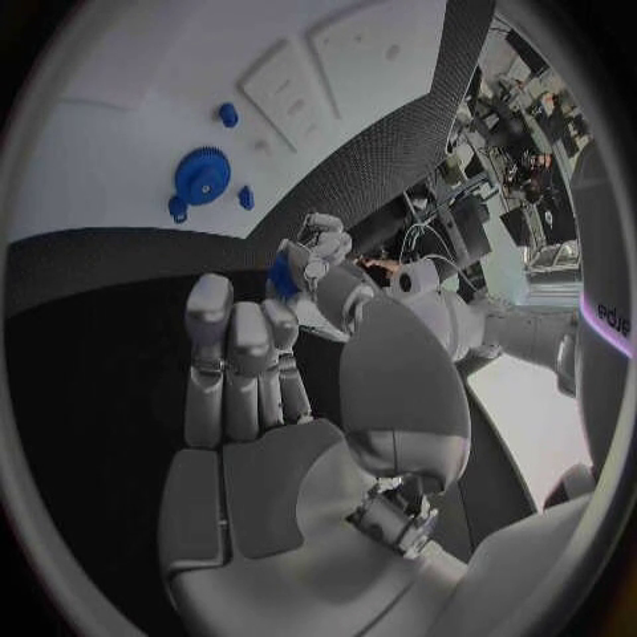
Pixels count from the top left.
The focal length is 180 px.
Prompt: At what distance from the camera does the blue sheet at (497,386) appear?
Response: I don't see the blue sheet anywhere in the frame.

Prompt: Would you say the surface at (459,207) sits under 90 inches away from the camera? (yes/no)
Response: yes

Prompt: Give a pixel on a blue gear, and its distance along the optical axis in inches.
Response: (202,175), 5.3 inches

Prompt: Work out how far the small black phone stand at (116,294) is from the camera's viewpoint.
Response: I'd need a view that shows the small black phone stand, and this one doesn't.

